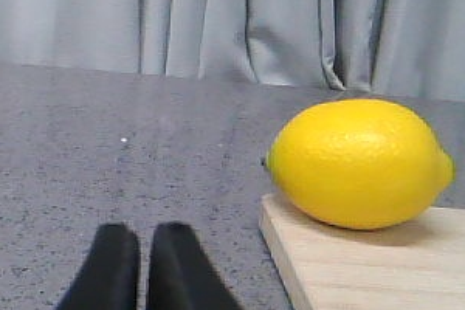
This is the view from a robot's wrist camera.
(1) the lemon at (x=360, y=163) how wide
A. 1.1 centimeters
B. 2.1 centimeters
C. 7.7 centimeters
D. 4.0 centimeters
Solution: C
